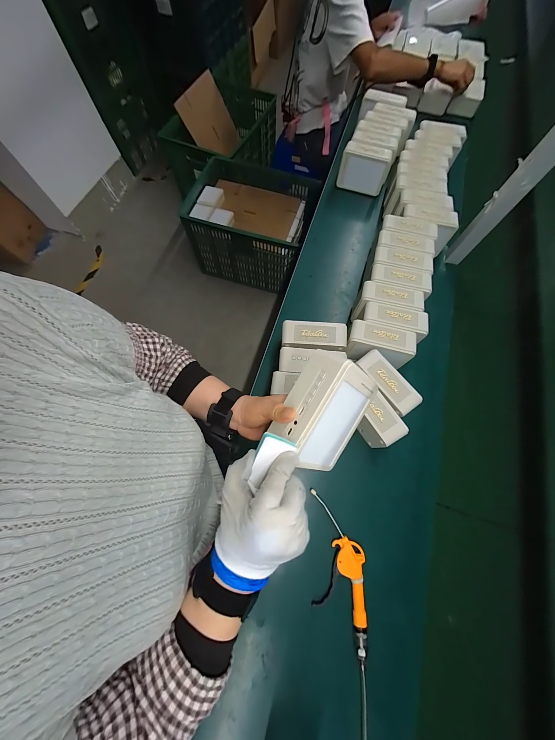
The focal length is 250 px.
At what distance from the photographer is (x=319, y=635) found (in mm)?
441

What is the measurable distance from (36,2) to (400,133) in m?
1.935

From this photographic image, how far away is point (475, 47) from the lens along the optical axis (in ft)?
3.320

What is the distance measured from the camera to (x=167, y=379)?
1.145ft

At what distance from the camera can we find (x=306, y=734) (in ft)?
1.333

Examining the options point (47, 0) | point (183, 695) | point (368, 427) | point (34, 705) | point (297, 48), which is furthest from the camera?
point (47, 0)

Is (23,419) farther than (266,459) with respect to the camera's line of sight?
No

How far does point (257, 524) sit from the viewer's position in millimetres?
218

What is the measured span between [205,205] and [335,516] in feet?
5.032

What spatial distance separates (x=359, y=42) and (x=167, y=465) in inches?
56.41

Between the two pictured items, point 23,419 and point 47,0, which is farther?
point 47,0

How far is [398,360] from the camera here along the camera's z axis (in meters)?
0.535

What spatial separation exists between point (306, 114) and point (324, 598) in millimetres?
1809

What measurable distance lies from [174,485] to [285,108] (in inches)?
71.27

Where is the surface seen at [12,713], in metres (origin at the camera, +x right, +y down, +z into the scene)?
(-0.143, 0.186, 0.135)

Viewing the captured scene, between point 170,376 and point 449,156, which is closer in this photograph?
point 170,376

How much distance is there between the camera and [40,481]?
0.516 ft

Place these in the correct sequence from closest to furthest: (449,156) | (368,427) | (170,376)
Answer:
(170,376)
(368,427)
(449,156)

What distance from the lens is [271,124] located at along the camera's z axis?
5.474ft

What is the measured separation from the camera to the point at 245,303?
1631 mm

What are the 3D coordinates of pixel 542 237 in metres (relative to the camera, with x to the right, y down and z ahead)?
(1.007, -0.505, 0.952)

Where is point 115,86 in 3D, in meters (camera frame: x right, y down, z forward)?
(-1.046, -1.832, 1.619)

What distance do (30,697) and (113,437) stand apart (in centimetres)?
14.5
